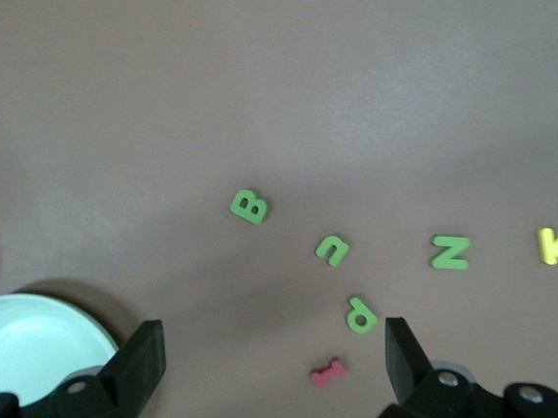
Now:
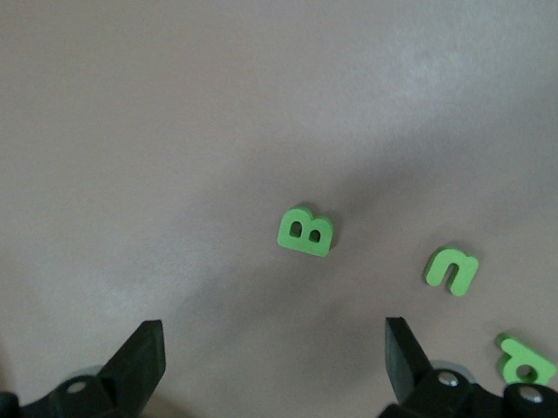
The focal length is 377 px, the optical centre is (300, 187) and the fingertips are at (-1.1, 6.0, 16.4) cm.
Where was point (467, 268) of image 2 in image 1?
[341, 250]
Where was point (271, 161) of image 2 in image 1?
[238, 156]
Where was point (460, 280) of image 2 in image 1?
[335, 257]
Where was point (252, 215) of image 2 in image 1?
[217, 188]
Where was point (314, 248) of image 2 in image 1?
[252, 217]
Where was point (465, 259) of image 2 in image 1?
[341, 244]
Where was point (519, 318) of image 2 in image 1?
[364, 287]
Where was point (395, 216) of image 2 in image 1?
[307, 209]
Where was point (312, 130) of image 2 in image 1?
[269, 144]
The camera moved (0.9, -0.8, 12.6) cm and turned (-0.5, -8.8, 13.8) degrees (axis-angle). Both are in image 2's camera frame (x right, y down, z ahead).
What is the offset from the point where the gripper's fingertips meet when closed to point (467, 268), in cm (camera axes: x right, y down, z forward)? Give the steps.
In image 1: (341, 250)
Lens distortion: small
Without the rotation = (341, 250) rotated by (0.5, 8.8, -13.8) degrees = (415, 230)
Shift in x = 415 − 467 = -52 px
Pixels from centre = 415 − 300 = 115 px
Depth = (focal length × move right − pixels from centre × move ahead) ÷ shift = (377 × 0.9 − 115 × 12.6) ÷ (-52) = (339.3 − 1449) ÷ (-52) = -1109.7 ÷ (-52) = 21.3 cm
Right of the camera = (x − centre x) × depth ÷ focal length = (467 − 300) × 21.3 ÷ 377 = 9.4 cm
Down from the camera = (y − centre y) × depth ÷ focal length = (268 − 187) × 21.3 ÷ 377 = 4.6 cm
From the fingertips = (right, down, depth) − fingertips = (9.4, 4.6, 21.3) − (-1.1, 6.0, 16.4) = (10.5, -1.4, 4.9) cm
Between the fingers? no
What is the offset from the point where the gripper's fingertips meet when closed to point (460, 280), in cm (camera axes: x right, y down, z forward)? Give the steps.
In image 1: (335, 257)
Lens distortion: small
Without the rotation = (335, 257) rotated by (0.5, 8.8, -13.8) degrees = (410, 238)
Shift in x = 410 − 460 = -50 px
Pixels from centre = 410 − 300 = 110 px
Depth = (focal length × move right − pixels from centre × move ahead) ÷ shift = (377 × 0.9 − 110 × 12.6) ÷ (-50) = (339.3 − 1386) ÷ (-50) = -1046.7 ÷ (-50) = 20.9 cm
Right of the camera = (x − centre x) × depth ÷ focal length = (460 − 300) × 20.9 ÷ 377 = 8.9 cm
Down from the camera = (y − centre y) × depth ÷ focal length = (280 − 187) × 20.9 ÷ 377 = 5.2 cm
From the fingertips = (right, down, depth) − fingertips = (8.9, 5.2, 20.9) − (-1.1, 6.0, 16.4) = (10.0, -0.8, 4.5) cm
Between the fingers? no
